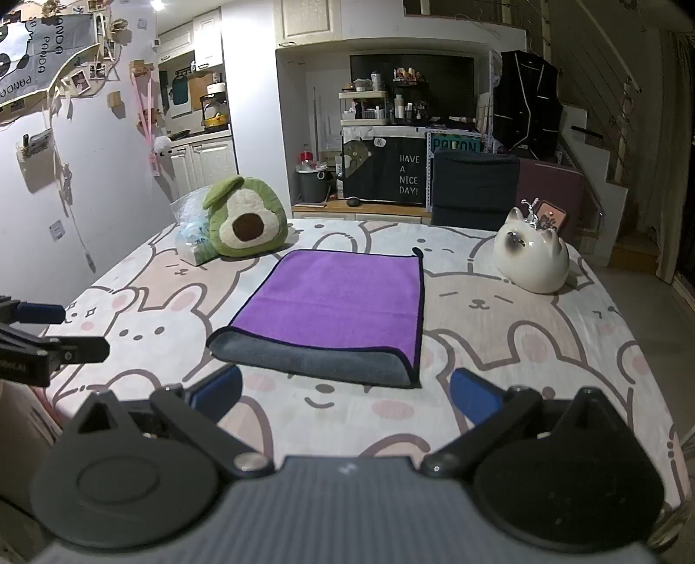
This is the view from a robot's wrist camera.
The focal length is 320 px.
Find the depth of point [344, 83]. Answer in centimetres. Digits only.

220.0

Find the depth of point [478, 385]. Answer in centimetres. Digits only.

10.8

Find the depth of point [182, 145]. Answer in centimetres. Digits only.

232.7

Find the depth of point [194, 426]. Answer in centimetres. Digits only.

6.7

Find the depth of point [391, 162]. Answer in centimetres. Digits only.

216.6

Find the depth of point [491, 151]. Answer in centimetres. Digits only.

183.5

